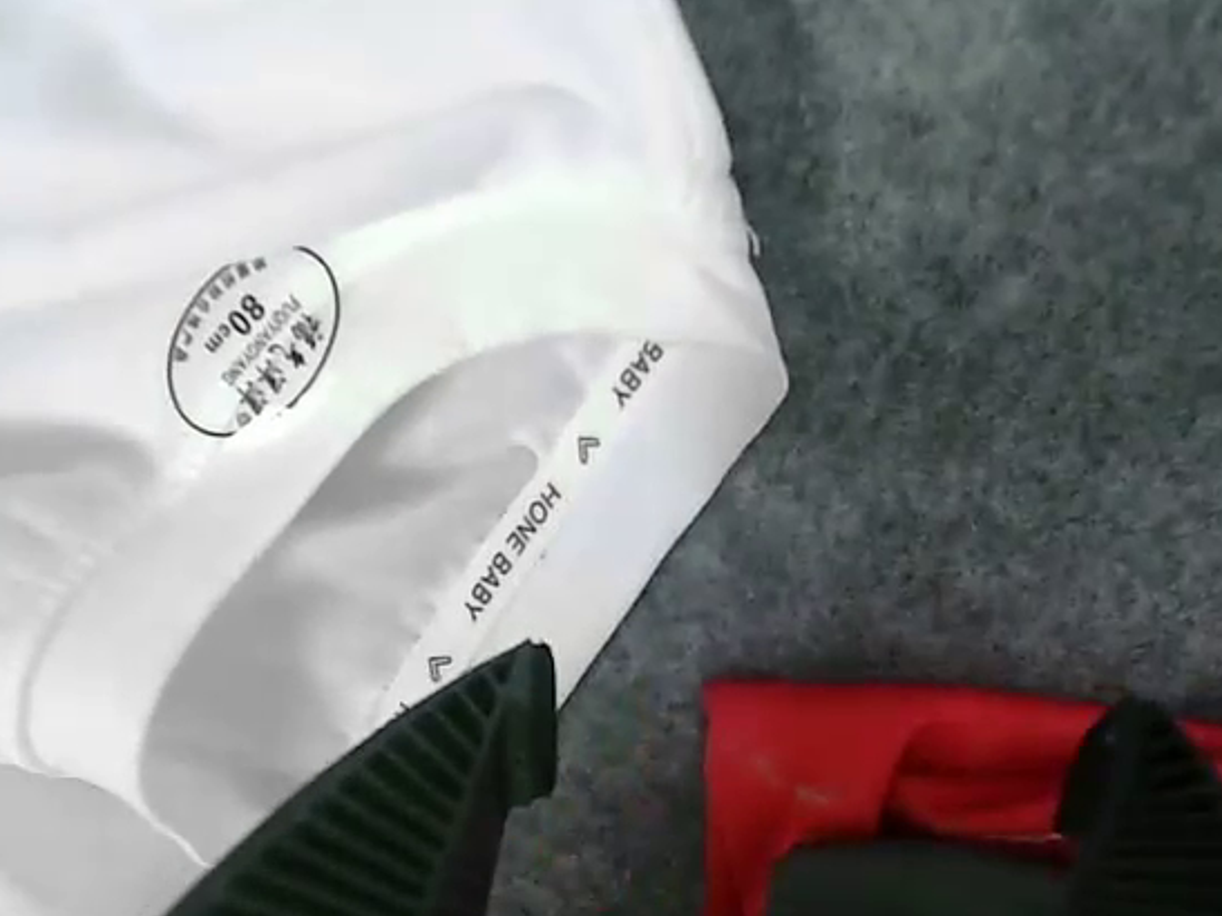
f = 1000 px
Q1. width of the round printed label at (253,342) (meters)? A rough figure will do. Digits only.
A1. 0.03

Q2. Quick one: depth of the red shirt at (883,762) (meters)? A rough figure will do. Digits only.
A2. 0.18

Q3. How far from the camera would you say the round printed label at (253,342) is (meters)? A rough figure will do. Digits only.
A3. 0.16

